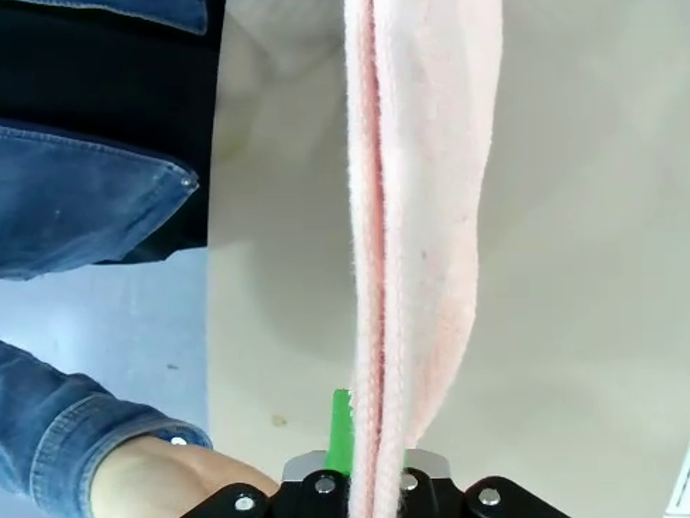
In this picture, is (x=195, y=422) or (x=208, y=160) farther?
(x=195, y=422)

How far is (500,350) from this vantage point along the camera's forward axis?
524 mm

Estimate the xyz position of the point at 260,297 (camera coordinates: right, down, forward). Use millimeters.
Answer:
(-100, 44, 599)

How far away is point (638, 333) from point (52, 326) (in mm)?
2107

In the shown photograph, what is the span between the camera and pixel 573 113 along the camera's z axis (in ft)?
1.56

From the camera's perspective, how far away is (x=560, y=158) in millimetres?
484

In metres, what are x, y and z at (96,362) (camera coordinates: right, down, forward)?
(-0.989, 0.397, 1.846)

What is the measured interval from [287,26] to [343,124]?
14.2 cm

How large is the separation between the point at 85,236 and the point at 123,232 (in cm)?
5.6

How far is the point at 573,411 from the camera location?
0.51 meters

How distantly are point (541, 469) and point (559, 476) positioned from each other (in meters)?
0.03

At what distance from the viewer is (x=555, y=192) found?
490 millimetres

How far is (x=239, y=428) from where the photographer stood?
63.1 cm

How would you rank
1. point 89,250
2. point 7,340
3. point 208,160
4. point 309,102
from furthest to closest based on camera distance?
point 7,340
point 208,160
point 309,102
point 89,250

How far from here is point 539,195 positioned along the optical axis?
1.624ft

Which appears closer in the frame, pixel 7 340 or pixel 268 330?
pixel 268 330

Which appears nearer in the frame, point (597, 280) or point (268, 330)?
point (597, 280)

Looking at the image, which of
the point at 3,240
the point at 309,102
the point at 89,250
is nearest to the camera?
the point at 3,240

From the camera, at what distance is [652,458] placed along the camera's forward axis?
48.3cm

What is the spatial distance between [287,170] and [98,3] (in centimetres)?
27.6

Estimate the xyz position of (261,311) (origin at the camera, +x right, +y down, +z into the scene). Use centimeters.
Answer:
(-9.9, 6.1, 60.1)

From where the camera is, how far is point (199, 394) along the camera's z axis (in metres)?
1.71

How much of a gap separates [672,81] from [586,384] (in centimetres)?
34.0
